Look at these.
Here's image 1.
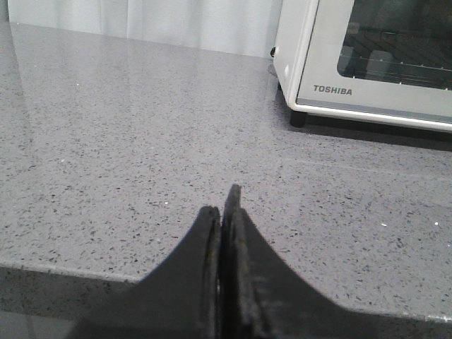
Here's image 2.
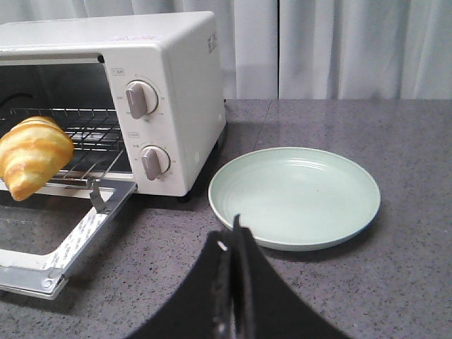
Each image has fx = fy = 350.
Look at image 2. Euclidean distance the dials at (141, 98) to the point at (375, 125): 16.6 inches.
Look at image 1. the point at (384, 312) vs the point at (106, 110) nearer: The point at (384, 312).
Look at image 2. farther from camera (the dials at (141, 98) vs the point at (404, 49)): The point at (404, 49).
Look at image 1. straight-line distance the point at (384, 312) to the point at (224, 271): 5.0 inches.
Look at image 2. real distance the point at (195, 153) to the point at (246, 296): 14.1 inches.
